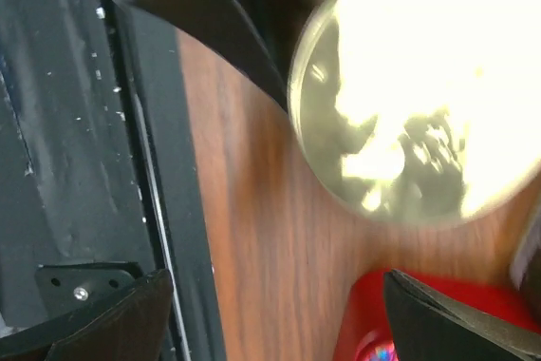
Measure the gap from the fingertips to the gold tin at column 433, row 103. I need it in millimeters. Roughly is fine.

83

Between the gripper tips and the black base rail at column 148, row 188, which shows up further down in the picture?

the gripper tips

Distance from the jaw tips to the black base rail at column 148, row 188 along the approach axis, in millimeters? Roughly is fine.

75

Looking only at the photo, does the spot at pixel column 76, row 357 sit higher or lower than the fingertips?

lower

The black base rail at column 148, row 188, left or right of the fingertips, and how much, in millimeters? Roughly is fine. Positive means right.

-74

